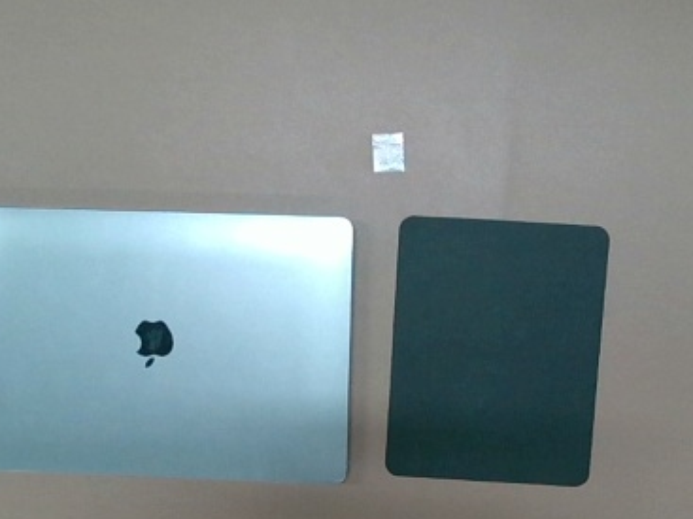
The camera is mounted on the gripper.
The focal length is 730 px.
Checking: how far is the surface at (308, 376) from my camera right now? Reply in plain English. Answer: It's 0.572 m away.
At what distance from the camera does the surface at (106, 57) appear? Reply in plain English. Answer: I'd estimate 0.591 m.
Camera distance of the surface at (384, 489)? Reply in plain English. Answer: Around 0.578 m.
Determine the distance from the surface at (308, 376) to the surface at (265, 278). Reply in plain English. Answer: It's about 0.084 m.
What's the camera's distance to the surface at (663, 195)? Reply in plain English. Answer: It's 0.564 m away.
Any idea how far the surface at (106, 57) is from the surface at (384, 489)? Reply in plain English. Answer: The distance is about 0.406 m.
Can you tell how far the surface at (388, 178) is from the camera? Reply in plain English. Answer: Maybe 0.577 m.
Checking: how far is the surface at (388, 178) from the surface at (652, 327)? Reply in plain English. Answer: Roughly 0.238 m.
